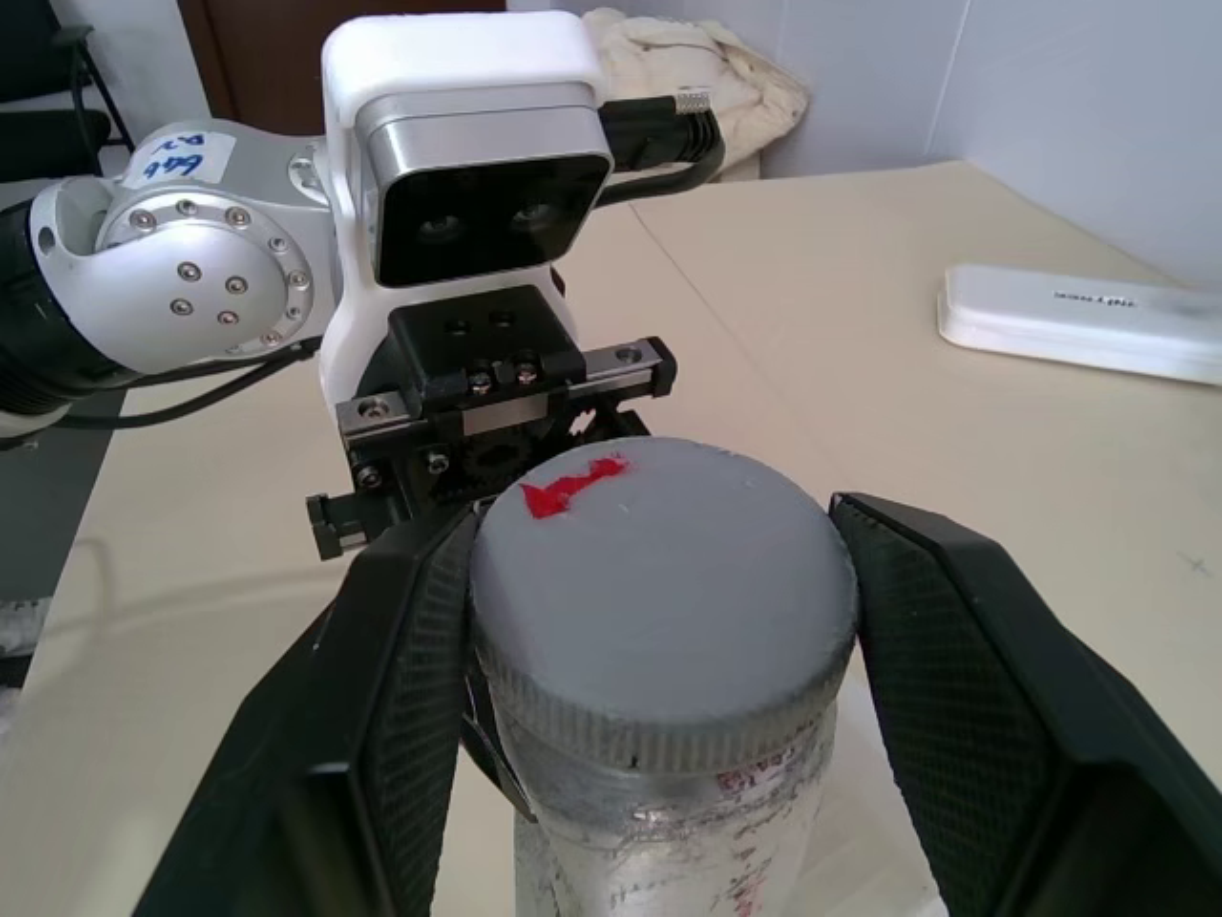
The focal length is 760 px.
What is the depth value of the lid seen at column 659, row 575?
9.1 centimetres
How far should the jaws open to grab the lid seen at column 659, row 575?
4.5 centimetres
